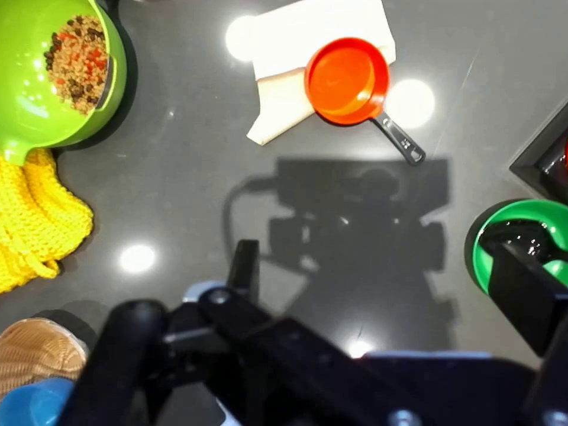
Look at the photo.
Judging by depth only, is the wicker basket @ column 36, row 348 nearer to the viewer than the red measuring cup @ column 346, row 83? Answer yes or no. no
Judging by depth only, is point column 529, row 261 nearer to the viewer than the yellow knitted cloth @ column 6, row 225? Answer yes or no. yes
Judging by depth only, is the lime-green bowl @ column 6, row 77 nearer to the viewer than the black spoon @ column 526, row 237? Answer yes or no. no
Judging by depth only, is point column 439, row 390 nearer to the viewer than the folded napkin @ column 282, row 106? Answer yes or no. yes
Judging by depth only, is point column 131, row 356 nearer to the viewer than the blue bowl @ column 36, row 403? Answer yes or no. yes
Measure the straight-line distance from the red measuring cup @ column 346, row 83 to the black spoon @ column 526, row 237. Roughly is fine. about 26 cm
